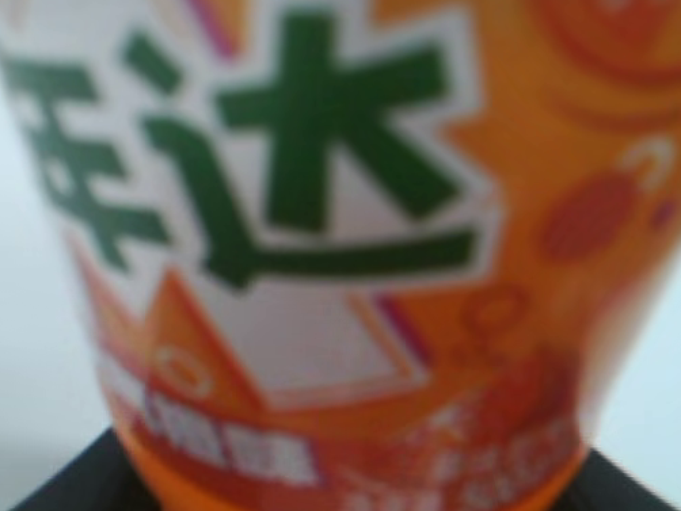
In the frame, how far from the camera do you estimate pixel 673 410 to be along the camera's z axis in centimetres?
19.2

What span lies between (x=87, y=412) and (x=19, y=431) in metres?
0.017

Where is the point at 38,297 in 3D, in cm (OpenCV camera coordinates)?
(-9.5, 1.3, 20.8)

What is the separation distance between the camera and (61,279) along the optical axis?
0.706ft

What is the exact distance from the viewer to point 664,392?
7.73 inches

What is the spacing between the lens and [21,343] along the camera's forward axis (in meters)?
0.195

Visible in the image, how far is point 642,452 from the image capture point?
0.182m

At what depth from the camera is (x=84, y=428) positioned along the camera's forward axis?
17.8 centimetres

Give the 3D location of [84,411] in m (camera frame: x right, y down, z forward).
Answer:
(-0.069, 0.042, 0.181)

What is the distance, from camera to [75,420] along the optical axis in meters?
0.179

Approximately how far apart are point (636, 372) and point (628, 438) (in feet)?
0.077

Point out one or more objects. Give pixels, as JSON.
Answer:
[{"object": "label", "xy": [333, 205]}]

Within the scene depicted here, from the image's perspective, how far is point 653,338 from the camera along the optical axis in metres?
0.210

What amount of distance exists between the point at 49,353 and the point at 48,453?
0.033m
